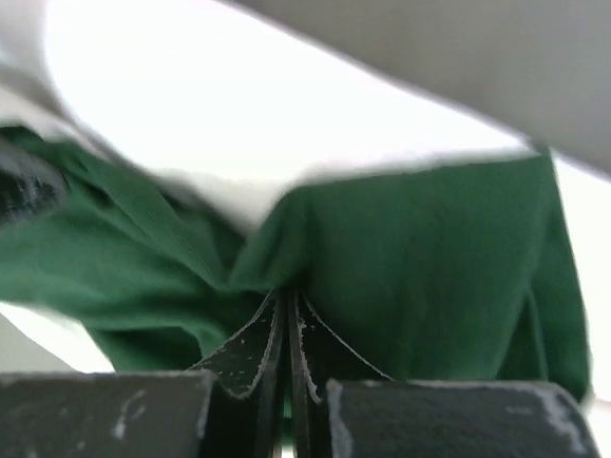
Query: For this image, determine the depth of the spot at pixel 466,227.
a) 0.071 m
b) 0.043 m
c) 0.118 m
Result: c) 0.118 m
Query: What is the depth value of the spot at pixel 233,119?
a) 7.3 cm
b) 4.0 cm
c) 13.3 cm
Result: c) 13.3 cm
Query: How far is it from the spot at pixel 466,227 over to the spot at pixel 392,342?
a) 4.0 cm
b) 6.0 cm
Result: a) 4.0 cm
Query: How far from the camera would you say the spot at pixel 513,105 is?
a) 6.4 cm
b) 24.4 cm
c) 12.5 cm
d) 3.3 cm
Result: c) 12.5 cm
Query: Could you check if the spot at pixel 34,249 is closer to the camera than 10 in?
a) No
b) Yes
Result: b) Yes
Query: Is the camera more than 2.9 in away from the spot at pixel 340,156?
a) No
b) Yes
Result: b) Yes
